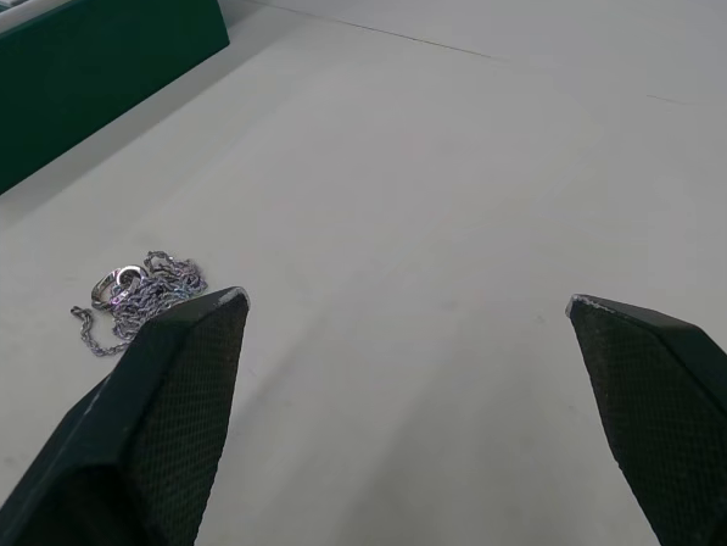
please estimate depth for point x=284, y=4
315 mm
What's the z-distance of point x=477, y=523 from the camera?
114 mm
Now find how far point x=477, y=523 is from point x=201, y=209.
158 mm
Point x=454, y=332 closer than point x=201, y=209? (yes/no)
yes
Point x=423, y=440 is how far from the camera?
135 mm
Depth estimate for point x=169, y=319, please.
74 mm
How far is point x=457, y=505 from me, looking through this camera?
120 mm
